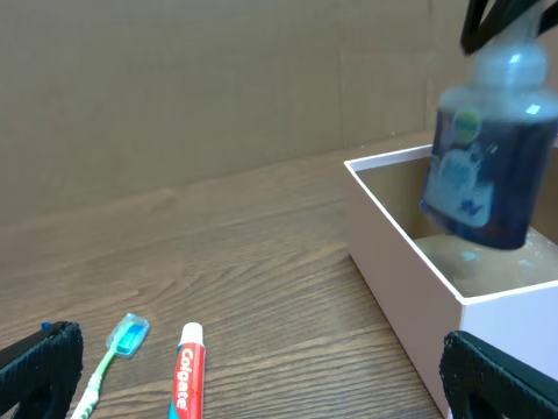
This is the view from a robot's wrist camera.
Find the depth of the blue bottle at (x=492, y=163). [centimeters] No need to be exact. The depth is 24 cm.
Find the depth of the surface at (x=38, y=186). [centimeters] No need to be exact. The depth is 56 cm.
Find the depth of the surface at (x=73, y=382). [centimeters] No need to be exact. The depth is 9 cm.
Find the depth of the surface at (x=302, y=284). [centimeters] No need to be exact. The depth is 36 cm.
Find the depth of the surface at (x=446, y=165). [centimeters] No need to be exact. The depth is 26 cm.
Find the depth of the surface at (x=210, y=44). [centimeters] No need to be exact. The depth is 52 cm.
